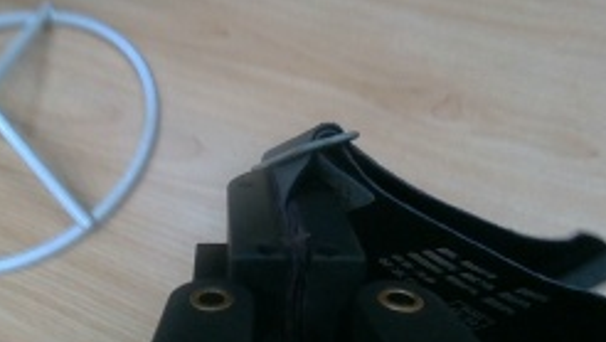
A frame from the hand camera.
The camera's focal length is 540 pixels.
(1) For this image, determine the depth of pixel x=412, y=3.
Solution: approximately 26.7 cm
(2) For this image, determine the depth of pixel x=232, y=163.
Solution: approximately 21.9 cm
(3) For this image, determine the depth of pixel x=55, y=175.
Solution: approximately 19.7 cm
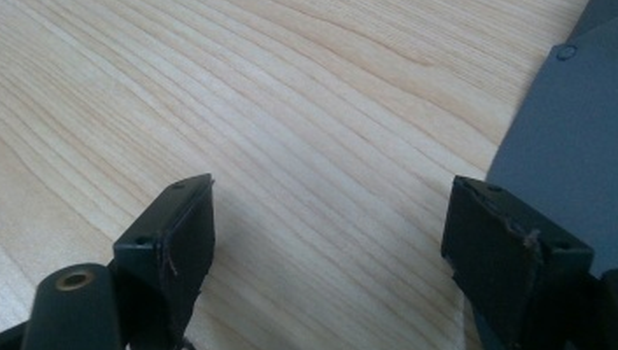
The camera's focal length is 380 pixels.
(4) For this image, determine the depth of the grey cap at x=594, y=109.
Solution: approximately 11.9 cm
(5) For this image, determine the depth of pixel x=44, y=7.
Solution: approximately 15.6 cm
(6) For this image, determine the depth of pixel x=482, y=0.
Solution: approximately 16.6 cm
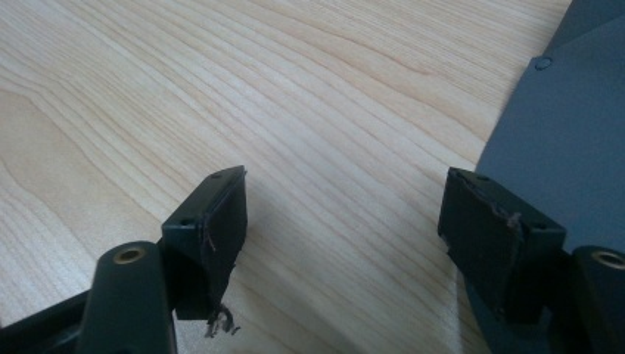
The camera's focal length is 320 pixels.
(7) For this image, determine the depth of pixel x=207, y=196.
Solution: approximately 7.5 cm
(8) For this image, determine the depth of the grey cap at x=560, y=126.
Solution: approximately 11.3 cm
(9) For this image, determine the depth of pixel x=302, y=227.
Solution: approximately 10.9 cm
